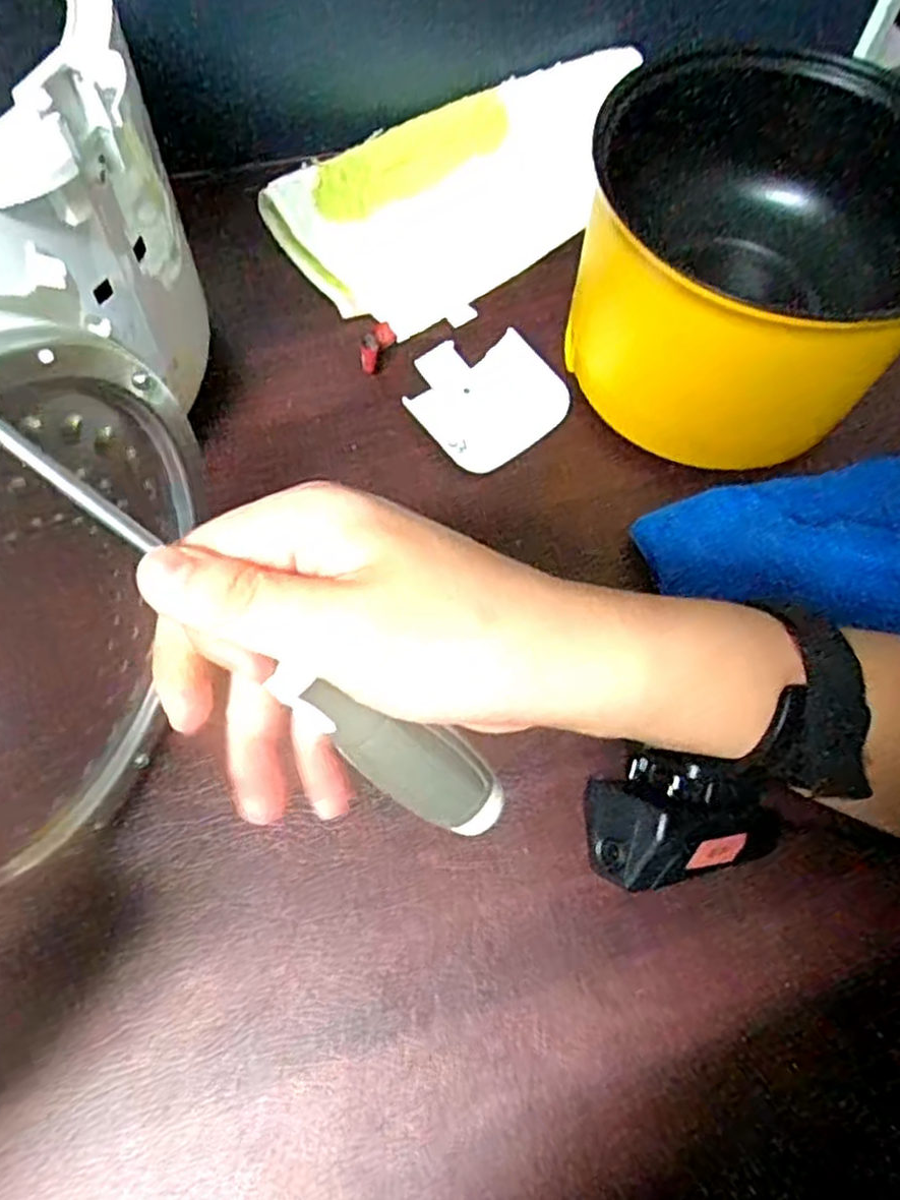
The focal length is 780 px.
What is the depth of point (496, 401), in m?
0.418
